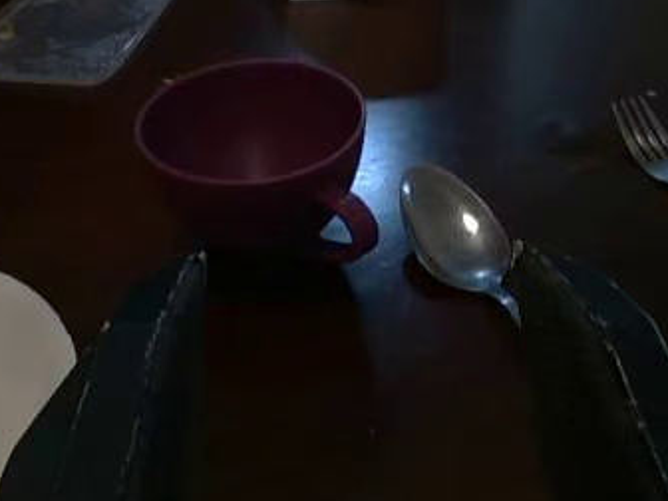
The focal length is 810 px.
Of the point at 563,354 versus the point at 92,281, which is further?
the point at 92,281

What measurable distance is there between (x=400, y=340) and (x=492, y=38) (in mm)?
259

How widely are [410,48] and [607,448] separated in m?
0.437

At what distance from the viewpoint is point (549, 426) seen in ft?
0.323

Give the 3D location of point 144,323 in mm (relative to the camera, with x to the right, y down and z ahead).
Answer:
(-21, 8, 87)

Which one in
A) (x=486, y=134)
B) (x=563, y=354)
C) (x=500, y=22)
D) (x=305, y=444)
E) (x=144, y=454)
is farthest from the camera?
(x=500, y=22)

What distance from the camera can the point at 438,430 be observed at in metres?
0.284

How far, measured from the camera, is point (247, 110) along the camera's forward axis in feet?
1.187

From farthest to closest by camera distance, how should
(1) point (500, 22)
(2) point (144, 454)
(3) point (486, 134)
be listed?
(1) point (500, 22) → (3) point (486, 134) → (2) point (144, 454)

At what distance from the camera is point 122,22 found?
53.9 centimetres

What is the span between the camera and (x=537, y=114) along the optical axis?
0.432m

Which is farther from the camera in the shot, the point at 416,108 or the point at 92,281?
the point at 416,108

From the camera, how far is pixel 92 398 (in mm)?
77

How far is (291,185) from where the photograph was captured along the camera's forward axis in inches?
11.48

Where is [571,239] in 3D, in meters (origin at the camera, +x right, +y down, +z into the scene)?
(0.103, -0.005, 0.356)

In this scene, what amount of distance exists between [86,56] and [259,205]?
0.271 metres

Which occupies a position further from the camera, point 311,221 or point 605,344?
point 311,221

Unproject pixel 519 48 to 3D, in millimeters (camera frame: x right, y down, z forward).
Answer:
(113, -123, 487)

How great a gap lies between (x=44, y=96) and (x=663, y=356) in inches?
17.94

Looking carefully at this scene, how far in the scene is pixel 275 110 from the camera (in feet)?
1.183

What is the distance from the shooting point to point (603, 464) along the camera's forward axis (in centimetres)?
8.2

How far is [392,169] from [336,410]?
0.146m

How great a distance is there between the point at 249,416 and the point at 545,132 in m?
0.223
